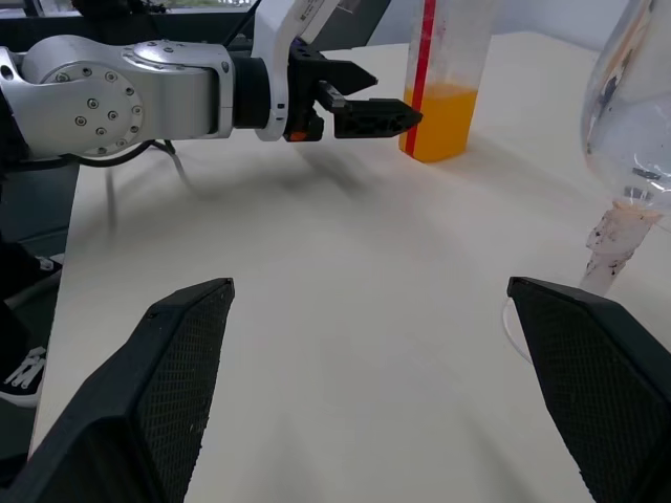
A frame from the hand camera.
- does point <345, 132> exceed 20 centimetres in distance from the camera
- yes
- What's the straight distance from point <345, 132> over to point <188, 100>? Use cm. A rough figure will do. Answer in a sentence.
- Point <188, 100> lies at a distance from point <345, 132> of about 11 centimetres.
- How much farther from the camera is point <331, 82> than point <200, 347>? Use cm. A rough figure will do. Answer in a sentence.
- Taking point <200, 347> as the reference, point <331, 82> is farther away by 22 centimetres.
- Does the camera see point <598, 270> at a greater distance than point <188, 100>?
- no
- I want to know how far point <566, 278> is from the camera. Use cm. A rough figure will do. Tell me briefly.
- The range from the camera to point <566, 278> is 24 centimetres.
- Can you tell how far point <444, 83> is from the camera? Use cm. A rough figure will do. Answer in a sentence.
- The distance from the camera to point <444, 83> comes out to 32 centimetres.
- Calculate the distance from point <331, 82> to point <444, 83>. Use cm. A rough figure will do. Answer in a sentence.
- The real-world distance between point <331, 82> and point <444, 83> is approximately 9 centimetres.
